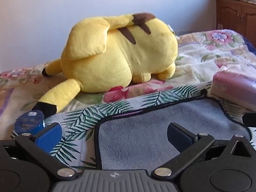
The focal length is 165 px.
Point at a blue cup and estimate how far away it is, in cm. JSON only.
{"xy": [30, 123], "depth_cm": 28.2}
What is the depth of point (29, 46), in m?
1.38
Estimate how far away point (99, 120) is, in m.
0.37
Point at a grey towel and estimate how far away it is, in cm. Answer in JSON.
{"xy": [149, 127], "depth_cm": 31.7}
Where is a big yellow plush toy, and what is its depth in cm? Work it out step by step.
Pixel: (118, 56)
Edges: (87, 18), (109, 89)
Size in pixels = √((109 − 87)² + (89 − 18)²) = 74 px
Physical size ≈ 22.1 cm
Depth = focal length × physical size / size in pixels = 165 × 22.1 / 74 = 49.3 cm
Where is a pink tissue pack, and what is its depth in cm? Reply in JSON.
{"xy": [240, 88], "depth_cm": 31.3}
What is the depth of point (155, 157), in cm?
25.0
